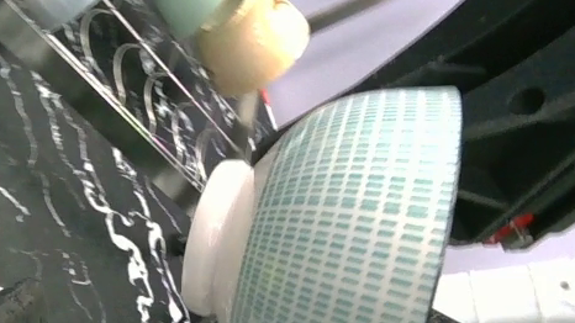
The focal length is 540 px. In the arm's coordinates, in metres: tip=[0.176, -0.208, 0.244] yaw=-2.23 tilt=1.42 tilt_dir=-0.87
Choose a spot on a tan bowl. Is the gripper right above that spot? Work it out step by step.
Tan bowl: pixel (252, 43)
Going straight down, the gripper lands at: (202, 285)
Gap right in the image ≈ 0.220 m
Gap up in the image ≈ 0.315 m
Image right, in the arm's axes = (cos(yaw), sin(yaw)) = (cos(-2.23), sin(-2.23)) = (-0.612, -0.790)
Image up, in the arm's axes = (-sin(yaw), cos(yaw)) = (0.790, -0.612)
Move = gap right × image right + gap up × image up = 0.220 × (-0.612, -0.790) + 0.315 × (0.790, -0.612) = (0.114, -0.367) m
Goal = tip + move = (0.176, -0.208) + (0.114, -0.367) = (0.290, -0.575) m
Length of the move = √(0.114² + (-0.367)²) = 0.384 m
Lined up (within 0.02 m)? 0.384 ≥ 0.02, so no
